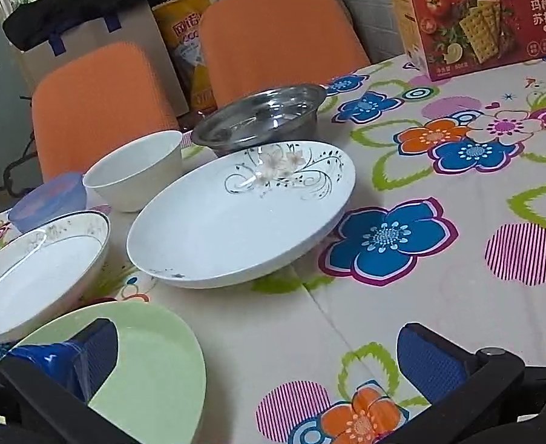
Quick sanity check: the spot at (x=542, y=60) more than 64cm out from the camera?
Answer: Nope
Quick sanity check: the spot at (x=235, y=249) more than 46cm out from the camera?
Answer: Nope
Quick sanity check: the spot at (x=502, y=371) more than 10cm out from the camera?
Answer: Nope
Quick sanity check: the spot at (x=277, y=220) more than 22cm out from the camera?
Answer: Yep
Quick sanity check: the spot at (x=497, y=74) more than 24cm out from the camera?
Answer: Yep
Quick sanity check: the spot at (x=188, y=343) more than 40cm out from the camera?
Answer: Nope
